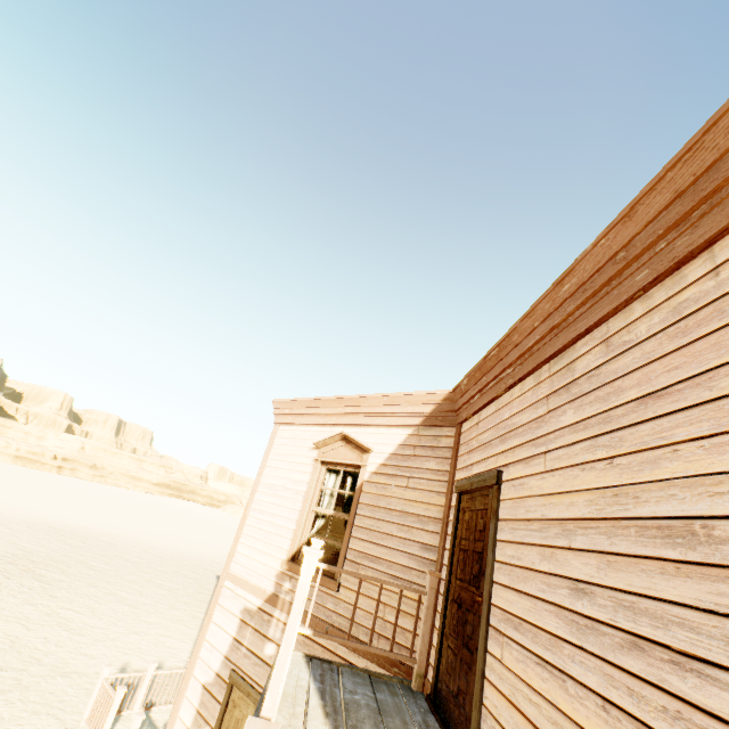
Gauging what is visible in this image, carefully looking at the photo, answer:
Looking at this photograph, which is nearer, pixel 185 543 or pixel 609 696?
pixel 609 696

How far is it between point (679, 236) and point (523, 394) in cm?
178

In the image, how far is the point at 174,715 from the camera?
599cm

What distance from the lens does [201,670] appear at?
6.13 meters

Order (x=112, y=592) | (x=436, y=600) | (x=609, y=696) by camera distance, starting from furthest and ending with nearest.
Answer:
1. (x=112, y=592)
2. (x=436, y=600)
3. (x=609, y=696)

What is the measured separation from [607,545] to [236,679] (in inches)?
243

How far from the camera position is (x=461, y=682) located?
3.13 meters

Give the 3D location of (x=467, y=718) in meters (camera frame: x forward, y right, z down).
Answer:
(2.88, 0.82, 2.80)

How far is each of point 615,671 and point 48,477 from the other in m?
85.5

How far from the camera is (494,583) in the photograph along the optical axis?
9.89ft

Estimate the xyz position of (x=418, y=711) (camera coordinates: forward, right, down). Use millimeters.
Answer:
(3389, 503, 3225)

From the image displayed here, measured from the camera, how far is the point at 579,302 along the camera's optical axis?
8.70ft

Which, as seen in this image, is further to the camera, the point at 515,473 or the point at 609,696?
the point at 515,473

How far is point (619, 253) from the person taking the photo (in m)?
2.33

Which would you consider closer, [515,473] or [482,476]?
[515,473]

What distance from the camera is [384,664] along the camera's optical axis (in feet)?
14.2

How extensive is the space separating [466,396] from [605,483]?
2.77 metres

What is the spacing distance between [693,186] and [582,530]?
1.95 m

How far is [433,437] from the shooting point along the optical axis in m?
5.41

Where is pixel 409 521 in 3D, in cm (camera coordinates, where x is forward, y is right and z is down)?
(503, 62, 216)

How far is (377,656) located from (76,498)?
5613cm

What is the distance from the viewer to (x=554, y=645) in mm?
2141

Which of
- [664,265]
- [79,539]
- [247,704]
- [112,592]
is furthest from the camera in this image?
[79,539]
